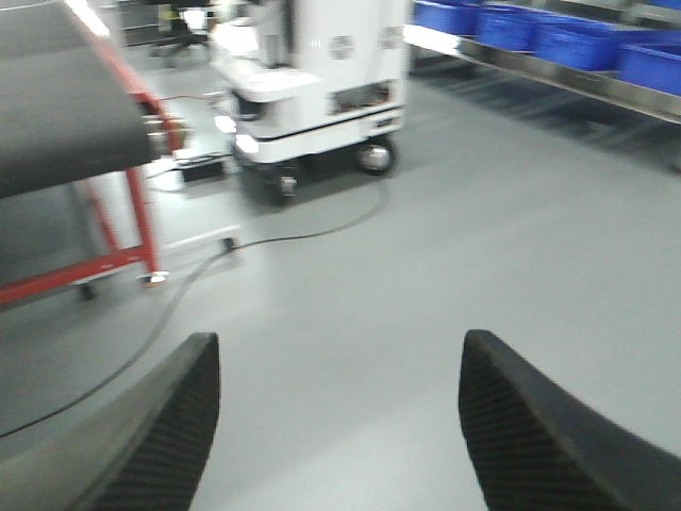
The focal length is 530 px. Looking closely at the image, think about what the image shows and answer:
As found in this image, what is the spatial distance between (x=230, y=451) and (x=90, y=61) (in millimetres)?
964

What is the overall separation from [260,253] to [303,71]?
0.73 meters

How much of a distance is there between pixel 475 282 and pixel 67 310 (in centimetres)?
132.3

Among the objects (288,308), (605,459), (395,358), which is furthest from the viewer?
(288,308)

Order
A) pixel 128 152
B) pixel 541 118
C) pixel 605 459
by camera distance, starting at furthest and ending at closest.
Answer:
pixel 541 118 → pixel 128 152 → pixel 605 459

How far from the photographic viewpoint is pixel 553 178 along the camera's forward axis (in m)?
2.39

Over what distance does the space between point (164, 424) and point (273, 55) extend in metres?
2.15

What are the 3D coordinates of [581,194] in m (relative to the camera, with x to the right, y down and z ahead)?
(1.038, -0.188, 2.263)

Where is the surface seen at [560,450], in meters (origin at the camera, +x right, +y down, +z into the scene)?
(0.031, 0.030, 0.074)

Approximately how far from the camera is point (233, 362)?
1.47 meters

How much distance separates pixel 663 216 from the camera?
209.1 cm

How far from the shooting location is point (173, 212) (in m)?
2.21

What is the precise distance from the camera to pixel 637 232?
2.00 meters

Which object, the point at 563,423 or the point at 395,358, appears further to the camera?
the point at 395,358

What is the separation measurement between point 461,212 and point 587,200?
0.55 meters

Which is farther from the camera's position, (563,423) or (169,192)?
(169,192)

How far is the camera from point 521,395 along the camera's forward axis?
3.48 inches

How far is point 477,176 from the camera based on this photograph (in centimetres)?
243.2

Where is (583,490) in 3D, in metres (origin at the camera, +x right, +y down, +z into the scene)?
(0.031, 0.032, 0.067)

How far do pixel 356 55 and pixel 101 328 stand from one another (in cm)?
134.3

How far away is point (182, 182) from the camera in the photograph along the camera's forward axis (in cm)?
243.8

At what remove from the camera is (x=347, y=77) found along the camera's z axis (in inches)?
82.18

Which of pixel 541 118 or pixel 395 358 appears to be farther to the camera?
pixel 541 118
